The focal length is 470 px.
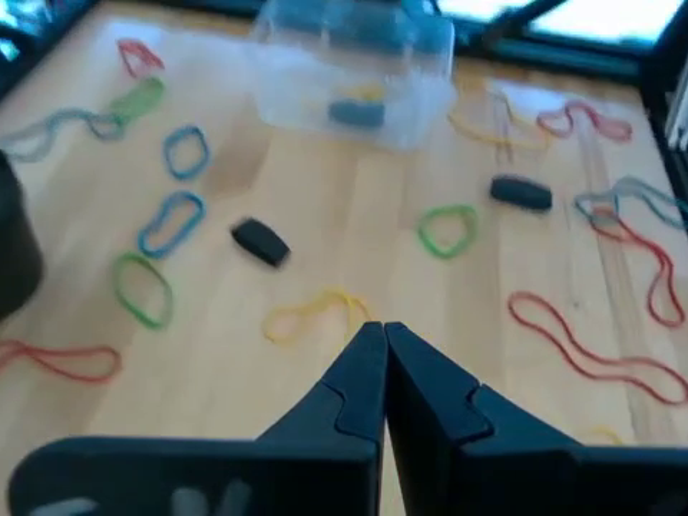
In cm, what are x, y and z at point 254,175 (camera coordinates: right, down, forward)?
(-8.7, -8.0, 44.7)

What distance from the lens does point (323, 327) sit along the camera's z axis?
0.36 metres

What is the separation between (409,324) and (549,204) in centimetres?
19.6

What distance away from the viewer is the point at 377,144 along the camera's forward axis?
488 millimetres

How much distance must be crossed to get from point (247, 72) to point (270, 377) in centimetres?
37.4

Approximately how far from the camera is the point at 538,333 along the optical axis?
14.87 inches

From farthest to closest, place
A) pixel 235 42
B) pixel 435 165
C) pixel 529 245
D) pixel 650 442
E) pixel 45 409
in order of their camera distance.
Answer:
pixel 235 42, pixel 435 165, pixel 529 245, pixel 650 442, pixel 45 409

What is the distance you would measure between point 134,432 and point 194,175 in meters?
0.24

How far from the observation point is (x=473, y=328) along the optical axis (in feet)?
1.23

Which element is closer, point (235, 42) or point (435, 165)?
point (435, 165)

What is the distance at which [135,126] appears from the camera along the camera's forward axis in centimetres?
47.0

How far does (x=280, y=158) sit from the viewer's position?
46.4 cm

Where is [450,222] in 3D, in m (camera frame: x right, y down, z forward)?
(0.099, -0.033, 0.436)

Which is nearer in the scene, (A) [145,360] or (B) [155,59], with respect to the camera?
(A) [145,360]

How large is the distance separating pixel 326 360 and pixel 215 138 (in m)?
0.26

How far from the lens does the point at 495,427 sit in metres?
0.06

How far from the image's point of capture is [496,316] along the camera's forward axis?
0.38 meters
